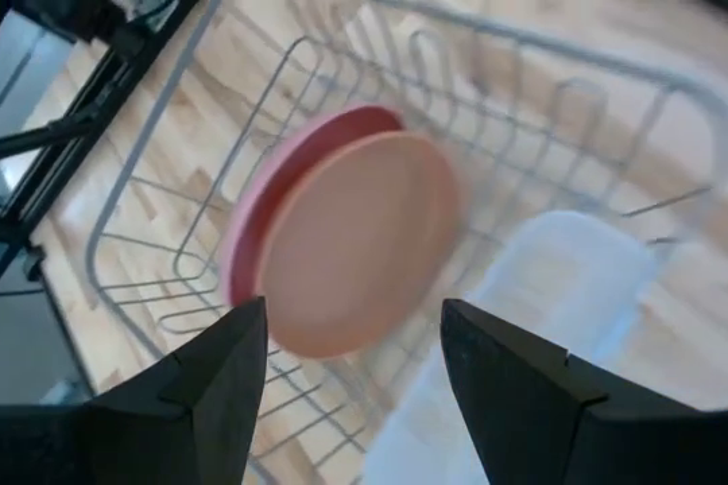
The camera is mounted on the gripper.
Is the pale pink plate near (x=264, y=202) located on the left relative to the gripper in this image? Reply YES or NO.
YES

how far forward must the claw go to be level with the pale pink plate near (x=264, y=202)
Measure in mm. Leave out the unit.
153

